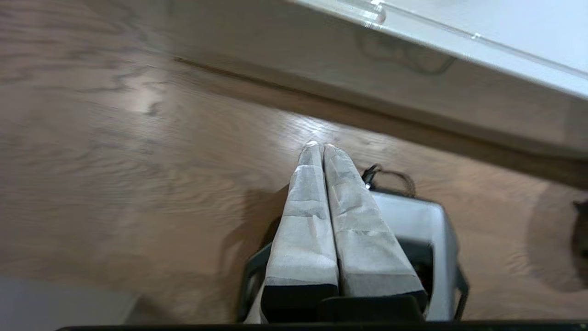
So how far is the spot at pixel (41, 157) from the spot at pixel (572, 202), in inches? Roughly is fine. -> 68
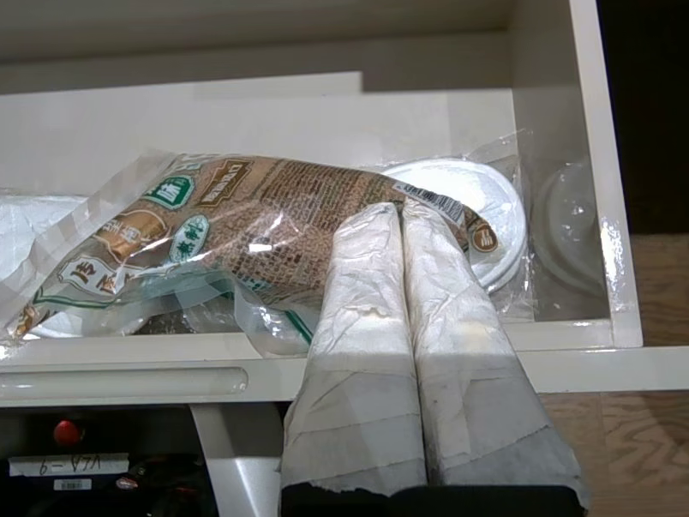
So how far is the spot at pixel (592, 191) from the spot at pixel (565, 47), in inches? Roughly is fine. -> 4
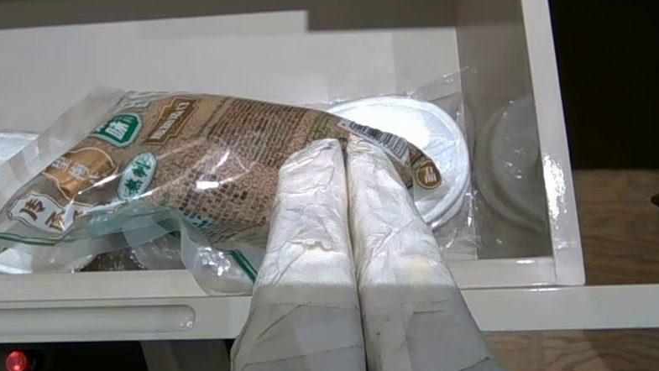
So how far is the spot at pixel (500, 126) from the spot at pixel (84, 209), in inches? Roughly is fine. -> 11
